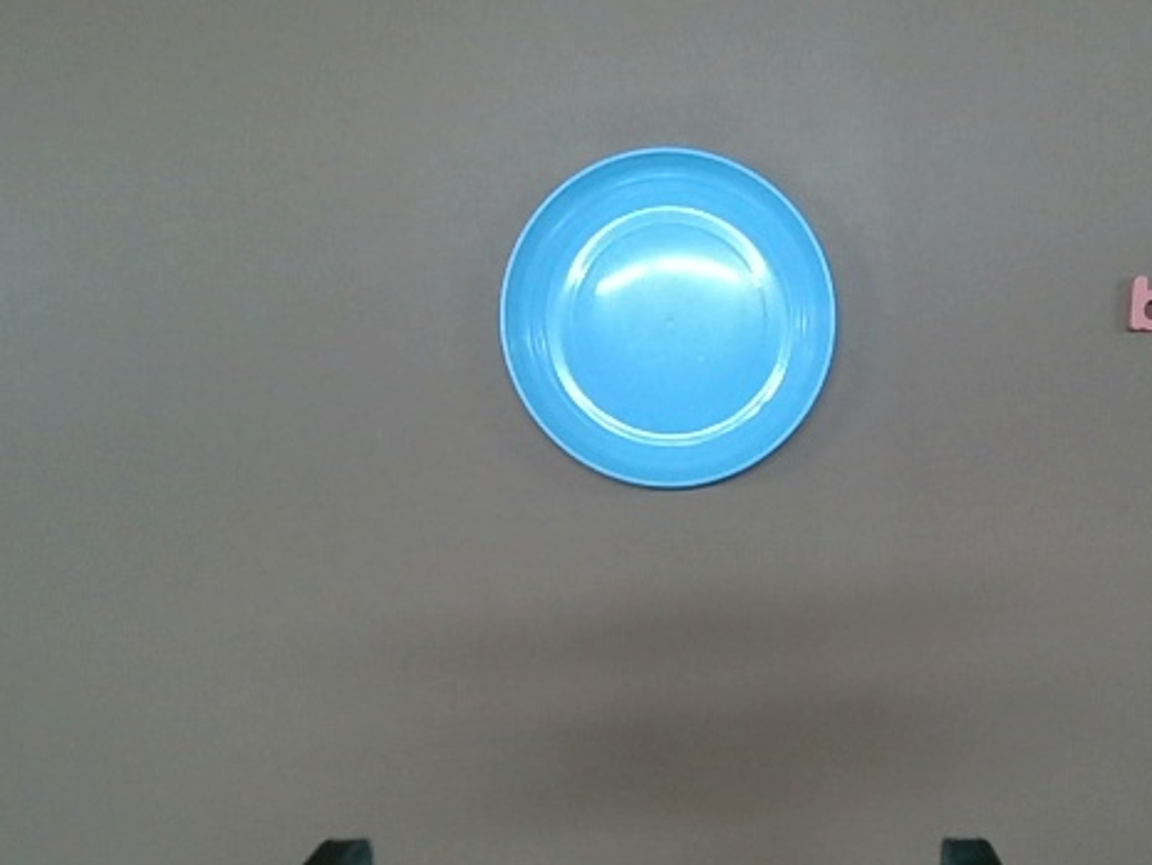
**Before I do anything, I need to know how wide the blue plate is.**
Approx. 197 millimeters.

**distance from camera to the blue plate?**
Approx. 582 millimeters.

